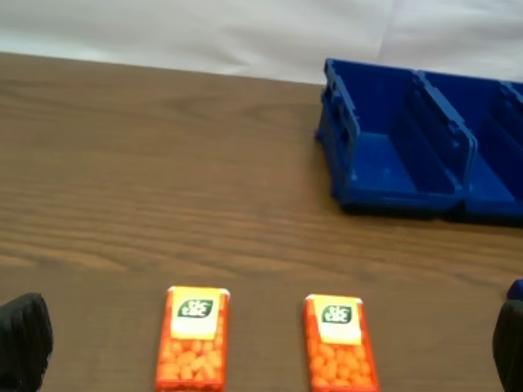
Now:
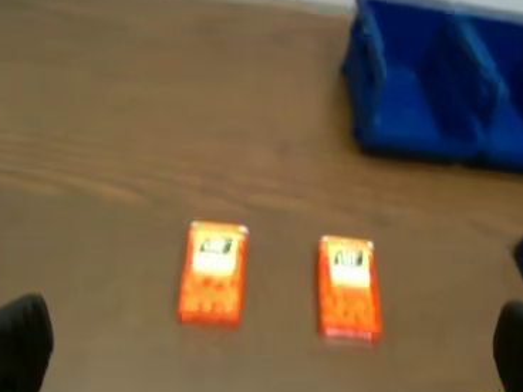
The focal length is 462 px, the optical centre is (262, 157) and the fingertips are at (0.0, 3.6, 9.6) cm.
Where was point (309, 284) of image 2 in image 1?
[297, 347]
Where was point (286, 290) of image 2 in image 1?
[273, 354]
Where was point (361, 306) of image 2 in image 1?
[354, 365]
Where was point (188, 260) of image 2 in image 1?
[166, 326]
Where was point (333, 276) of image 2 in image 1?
[322, 334]
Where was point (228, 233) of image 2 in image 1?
[207, 296]
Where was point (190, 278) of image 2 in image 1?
[168, 345]
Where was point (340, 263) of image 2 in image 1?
[328, 320]
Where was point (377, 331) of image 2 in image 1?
out of view
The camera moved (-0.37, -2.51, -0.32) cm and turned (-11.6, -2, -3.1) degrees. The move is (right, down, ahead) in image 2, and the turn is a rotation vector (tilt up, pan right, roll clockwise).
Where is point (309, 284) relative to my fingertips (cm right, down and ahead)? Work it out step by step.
Same point in image 1: (297, 347)
Lens distortion: small
Corrected for the turn = (297, 347) rotated by (11.6, 2, 3.1) degrees = (303, 247)
Shift in y = 247 − 284 = -37 px
Pixels from centre = 247 − 157 = 90 px
Depth = (focal length × move down − pixels from centre × move ahead) / shift = (462 × (-2.51) − 90 × (-0.32)) / (-37) = (-1159.62 − (-28.8)) / (-37) = -1130.82 / (-37) = 30.6 cm
Right of the camera = (x − centre x) × depth / focal length = (309 − 262) × 30.6 / 462 = 3.1 cm
Down from the camera = (y − centre y) × depth / focal length = (284 − 157) × 30.6 / 462 = 8.4 cm
From the fingertips = (right, down, depth) − fingertips = (3.1, 8.4, 30.6) − (0.0, 3.6, 9.6) = (3.1, 4.8, 21.0) cm
Between the fingers? no
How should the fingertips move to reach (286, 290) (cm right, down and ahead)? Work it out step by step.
Same point in image 1: (273, 354)
Lens distortion: small
Corrected for the turn = (273, 354) rotated by (11.6, 2, 3.1) degrees = (280, 252)
Shift in y = 252 − 290 = -38 px
Pixels from centre = 252 − 157 = 95 px
Depth = (focal length × move down − pixels from centre × move ahead) / shift = (462 × (-2.51) − 95 × (-0.32)) / (-38) = (-1159.62 − (-30.4)) / (-38) = -1129.22 / (-38) = 29.7 cm
Right of the camera = (x − centre x) × depth / focal length = (286 − 262) × 29.7 / 462 = 1.5 cm
Down from the camera = (y − centre y) × depth / focal length = (290 − 157) × 29.7 / 462 = 8.5 cm
From the fingertips = (right, down, depth) − fingertips = (1.5, 8.5, 29.7) − (0.0, 3.6, 9.6) = (1.5, 4.9, 20.1) cm
Between the fingers? no
